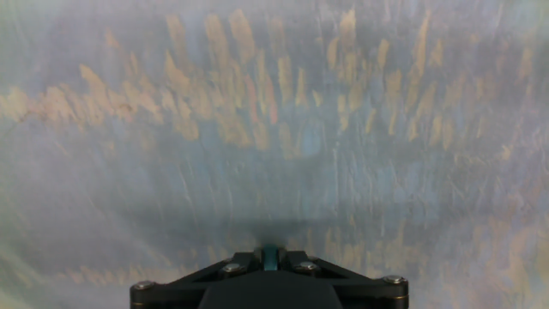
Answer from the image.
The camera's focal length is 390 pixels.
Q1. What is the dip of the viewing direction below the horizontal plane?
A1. approximately 51 deg

